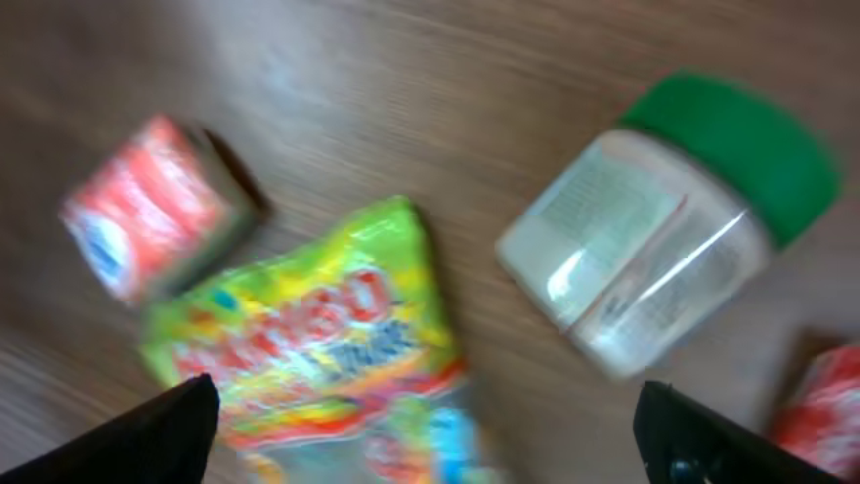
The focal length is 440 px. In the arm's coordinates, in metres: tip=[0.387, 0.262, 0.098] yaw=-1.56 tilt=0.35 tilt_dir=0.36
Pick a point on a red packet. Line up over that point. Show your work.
Red packet: at (820, 405)
Where the gripper would land: (456, 293)
Gap right in the image ≈ 0.147 m
Gap up in the image ≈ -0.037 m
Image right, in the arm's axes = (cos(yaw), sin(yaw)) = (cos(-1.56), sin(-1.56)) = (0.011, -1.000)
Image up, in the arm's axes = (-sin(yaw), cos(yaw)) = (1.000, 0.011)
Move = gap right * image right + gap up * image up = 0.147 * (0.011, -1.000) + (-0.037) * (1.000, 0.011) = (-0.035, -0.147) m
Target = tip + move = (0.387, 0.262) + (-0.035, -0.147) = (0.352, 0.115) m
Length of the move = sqrt((-0.035)^2 + (-0.147)^2) = 0.151 m
Already lined up (within 0.02 m)? 0.151 >= 0.02, so no
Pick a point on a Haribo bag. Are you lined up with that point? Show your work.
Haribo bag: at (324, 363)
Where the gripper would land: (456, 293)
Gap right in the image ≈ -0.052 m
Gap up in the image ≈ -0.025 m
Image right, in the arm's axes = (cos(yaw), sin(yaw)) = (cos(-1.56), sin(-1.56)) = (0.011, -1.000)
Image up, in the arm's axes = (-sin(yaw), cos(yaw)) = (1.000, 0.011)
Move = gap right * image right + gap up * image up = -0.052 * (0.011, -1.000) + (-0.025) * (1.000, 0.011) = (-0.026, 0.052) m
Target = tip + move = (0.387, 0.262) + (-0.026, 0.052) = (0.361, 0.314) m
Length of the move = sqrt((-0.026)^2 + 0.052^2) = 0.058 m
Lined up (within 0.02 m)? 0.058 >= 0.02, so no
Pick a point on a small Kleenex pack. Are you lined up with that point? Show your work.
Small Kleenex pack: at (149, 222)
Where the gripper would land: (456, 293)
Gap right in the image ≈ -0.133 m
Gap up in the image ≈ 0.032 m
Image right, in the arm's axes = (cos(yaw), sin(yaw)) = (cos(-1.56), sin(-1.56)) = (0.011, -1.000)
Image up, in the arm's axes = (-sin(yaw), cos(yaw)) = (1.000, 0.011)
Move = gap right * image right + gap up * image up = -0.133 * (0.011, -1.000) + 0.032 * (1.000, 0.011) = (0.031, 0.133) m
Target = tip + move = (0.387, 0.262) + (0.031, 0.133) = (0.418, 0.395) m
Length of the move = sqrt(0.031^2 + 0.133^2) = 0.137 m
Lined up (within 0.02 m)? 0.137 >= 0.02, so no
